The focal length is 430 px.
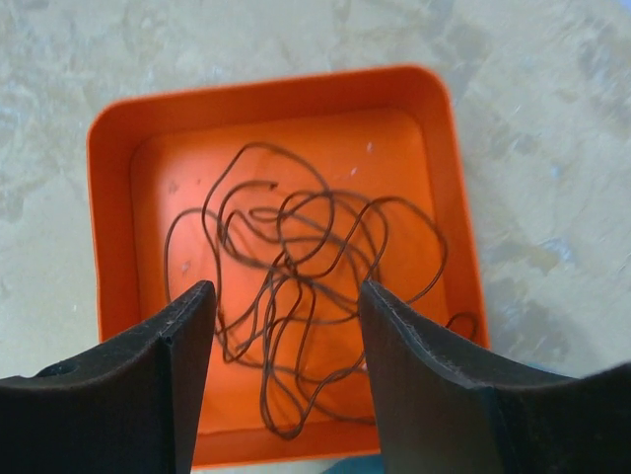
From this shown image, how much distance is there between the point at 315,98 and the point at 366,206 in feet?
0.230

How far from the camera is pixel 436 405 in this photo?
2.85 inches

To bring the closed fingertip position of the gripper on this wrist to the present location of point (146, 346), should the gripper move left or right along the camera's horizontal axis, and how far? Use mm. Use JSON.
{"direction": "left", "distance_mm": 24}

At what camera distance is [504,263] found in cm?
26.4

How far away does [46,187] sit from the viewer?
0.264 meters

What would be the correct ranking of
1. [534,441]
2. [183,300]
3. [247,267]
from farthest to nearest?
1. [247,267]
2. [183,300]
3. [534,441]

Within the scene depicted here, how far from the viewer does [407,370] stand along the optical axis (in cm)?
9.0

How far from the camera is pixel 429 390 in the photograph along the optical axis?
7.5 cm

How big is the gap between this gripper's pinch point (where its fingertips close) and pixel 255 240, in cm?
11.5

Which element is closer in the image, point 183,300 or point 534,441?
point 534,441

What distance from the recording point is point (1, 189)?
264 millimetres

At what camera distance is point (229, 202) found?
26.3 centimetres

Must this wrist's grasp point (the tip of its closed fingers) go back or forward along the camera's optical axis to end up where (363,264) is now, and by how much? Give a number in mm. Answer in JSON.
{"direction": "forward", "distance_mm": 110}

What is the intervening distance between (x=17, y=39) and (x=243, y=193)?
0.187 meters

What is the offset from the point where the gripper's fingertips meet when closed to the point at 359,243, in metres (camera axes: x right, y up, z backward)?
(0.036, 0.014, -0.112)

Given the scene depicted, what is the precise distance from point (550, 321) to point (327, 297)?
13.3cm

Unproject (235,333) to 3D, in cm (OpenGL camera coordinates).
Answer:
(-4.8, -5.8, -25.4)

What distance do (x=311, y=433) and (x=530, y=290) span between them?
0.154 m

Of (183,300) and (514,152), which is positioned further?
(514,152)

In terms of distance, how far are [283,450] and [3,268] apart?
0.681ft

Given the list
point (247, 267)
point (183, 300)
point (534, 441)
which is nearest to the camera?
point (534, 441)

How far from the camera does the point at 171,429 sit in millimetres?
91

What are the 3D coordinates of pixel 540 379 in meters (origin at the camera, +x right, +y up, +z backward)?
(0.033, -0.021, -0.065)

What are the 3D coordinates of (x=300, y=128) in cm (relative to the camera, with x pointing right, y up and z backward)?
(-1.0, 6.7, -26.8)

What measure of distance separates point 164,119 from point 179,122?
0.011 metres

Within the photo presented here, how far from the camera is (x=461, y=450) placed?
6.3cm
